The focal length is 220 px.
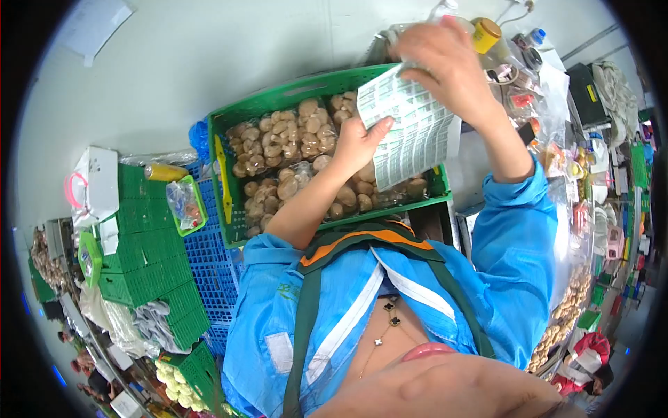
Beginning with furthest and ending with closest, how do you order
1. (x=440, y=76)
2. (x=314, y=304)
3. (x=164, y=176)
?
(x=164, y=176) → (x=314, y=304) → (x=440, y=76)

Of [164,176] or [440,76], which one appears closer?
[440,76]

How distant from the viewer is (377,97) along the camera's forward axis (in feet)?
0.791

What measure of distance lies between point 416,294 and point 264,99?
622mm

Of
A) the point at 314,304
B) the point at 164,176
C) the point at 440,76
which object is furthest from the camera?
the point at 164,176

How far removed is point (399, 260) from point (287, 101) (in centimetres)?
57.1

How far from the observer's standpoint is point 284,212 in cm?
32.9

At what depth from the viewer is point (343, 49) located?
0.682 metres

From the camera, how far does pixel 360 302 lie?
201 mm

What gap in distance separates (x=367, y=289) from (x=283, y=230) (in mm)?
172

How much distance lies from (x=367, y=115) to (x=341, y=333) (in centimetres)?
25.0

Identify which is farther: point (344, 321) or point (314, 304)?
point (314, 304)

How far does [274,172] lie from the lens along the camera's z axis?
2.243ft

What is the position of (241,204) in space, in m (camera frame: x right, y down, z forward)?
(-0.323, 0.008, 0.638)

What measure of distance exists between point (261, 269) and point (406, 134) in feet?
0.967

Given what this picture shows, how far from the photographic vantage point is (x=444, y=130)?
0.353m

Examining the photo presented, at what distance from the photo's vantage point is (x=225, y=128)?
571 mm

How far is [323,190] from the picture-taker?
307mm

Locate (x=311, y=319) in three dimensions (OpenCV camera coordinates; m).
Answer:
(-0.032, 0.124, 0.202)

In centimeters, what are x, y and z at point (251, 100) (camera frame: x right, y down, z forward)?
(-26.3, -30.0, 53.8)

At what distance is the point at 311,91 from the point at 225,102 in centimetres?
49.3

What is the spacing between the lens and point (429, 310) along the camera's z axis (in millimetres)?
178

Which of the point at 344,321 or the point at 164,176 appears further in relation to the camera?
the point at 164,176
